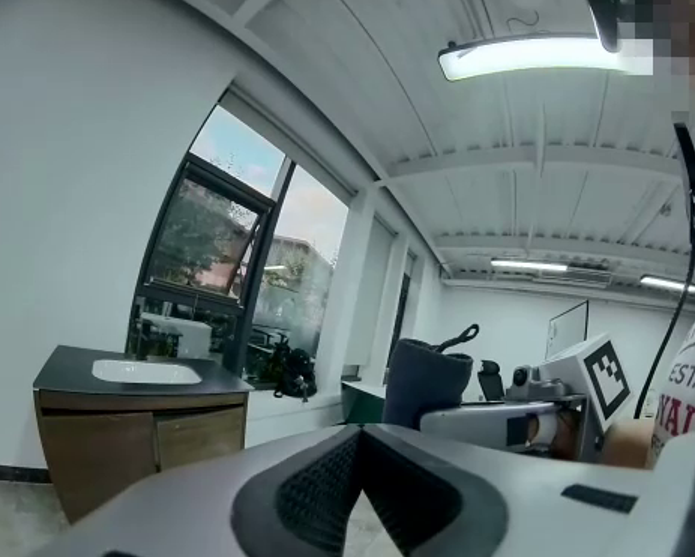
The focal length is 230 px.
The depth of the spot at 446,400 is 0.14 metres.
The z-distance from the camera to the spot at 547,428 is 0.11 metres.
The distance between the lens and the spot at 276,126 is 1.78 metres.
